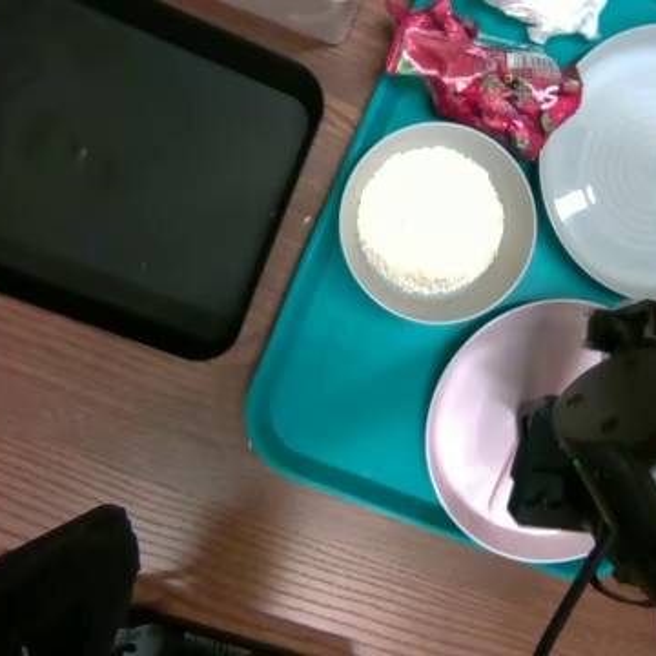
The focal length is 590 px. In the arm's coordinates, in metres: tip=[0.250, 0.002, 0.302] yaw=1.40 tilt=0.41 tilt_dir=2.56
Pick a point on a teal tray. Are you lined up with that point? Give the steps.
Teal tray: pixel (352, 361)
Going straight down, the gripper lands at: (337, 341)
Offset right in the picture ≈ 0.010 m
Offset up in the picture ≈ -0.013 m
Picture right, in the arm's axes = (cos(yaw), sin(yaw)) = (cos(1.40), sin(1.40)) = (0.170, 0.985)
Picture up, in the arm's axes = (-sin(yaw), cos(yaw)) = (-0.985, 0.170)
Move = offset right · picture right + offset up · picture up = 0.010 · (0.170, 0.985) + (-0.013) · (-0.985, 0.170) = (0.015, 0.008) m
New position = tip + move = (0.250, 0.002) + (0.015, 0.008) = (0.265, 0.010) m
Distance to move = √(0.015² + 0.008²) = 0.017 m
Lined up (within 0.02 m)? 0.017 < 0.02, so yes
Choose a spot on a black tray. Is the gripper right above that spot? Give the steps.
Black tray: pixel (73, 135)
Going straight down, the gripper lands at: (337, 341)
Offset right in the picture ≈ -0.161 m
Offset up in the picture ≈ 0.129 m
Picture right, in the arm's axes = (cos(yaw), sin(yaw)) = (cos(1.40), sin(1.40)) = (0.170, 0.985)
Picture up, in the arm's axes = (-sin(yaw), cos(yaw)) = (-0.985, 0.170)
Move = offset right · picture right + offset up · picture up = -0.161 · (0.170, 0.985) + 0.129 · (-0.985, 0.170) = (-0.154, -0.137) m
New position = tip + move = (0.250, 0.002) + (-0.154, -0.137) = (0.096, -0.135) m
Distance to move = √((-0.154)² + (-0.137)²) = 0.206 m
Lined up (within 0.02 m)? 0.206 ≥ 0.02, so no
